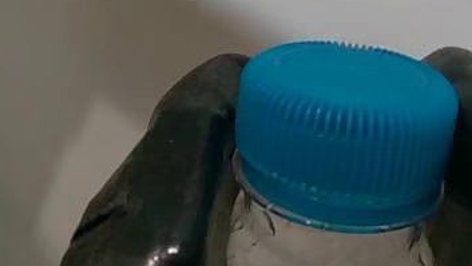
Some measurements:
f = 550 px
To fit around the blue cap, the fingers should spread 2.8 centimetres.
